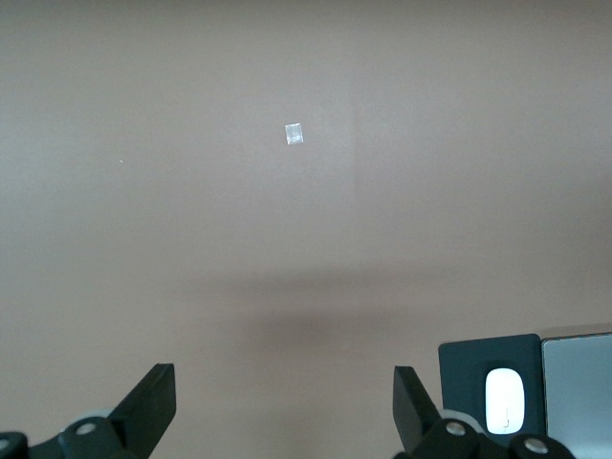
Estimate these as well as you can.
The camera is 58.3 cm above the tabletop.
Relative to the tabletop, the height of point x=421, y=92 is 0.0 cm.
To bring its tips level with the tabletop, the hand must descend 42.8 cm.
